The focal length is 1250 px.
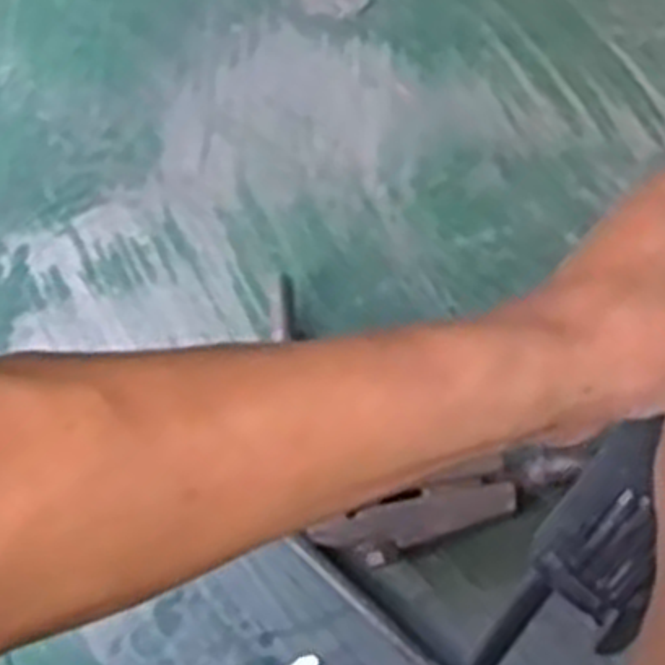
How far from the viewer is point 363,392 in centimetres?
37.0

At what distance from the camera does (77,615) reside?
370mm

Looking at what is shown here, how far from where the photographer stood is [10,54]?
0.946 m

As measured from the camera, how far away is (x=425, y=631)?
0.746 meters

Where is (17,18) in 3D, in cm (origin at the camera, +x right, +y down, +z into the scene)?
(-22.9, -22.7, 96.1)

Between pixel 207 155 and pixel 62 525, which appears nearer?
pixel 62 525

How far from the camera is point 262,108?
919 mm

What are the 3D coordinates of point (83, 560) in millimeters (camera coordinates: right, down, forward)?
(-69, 64, 352)

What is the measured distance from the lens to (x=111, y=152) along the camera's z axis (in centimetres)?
90.9

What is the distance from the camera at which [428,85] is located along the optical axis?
36.12 inches

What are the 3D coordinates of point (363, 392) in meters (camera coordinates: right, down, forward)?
(0.009, 0.018, 0.370)

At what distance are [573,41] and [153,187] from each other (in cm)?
32.1

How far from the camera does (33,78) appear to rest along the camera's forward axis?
3.075ft

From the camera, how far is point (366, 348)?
0.375m

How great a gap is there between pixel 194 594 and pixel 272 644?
0.193 ft

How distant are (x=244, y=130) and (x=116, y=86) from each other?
9.9 cm

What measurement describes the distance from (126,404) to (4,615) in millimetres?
69

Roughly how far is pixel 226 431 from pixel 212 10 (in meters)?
0.653

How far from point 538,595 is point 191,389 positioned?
0.221 meters
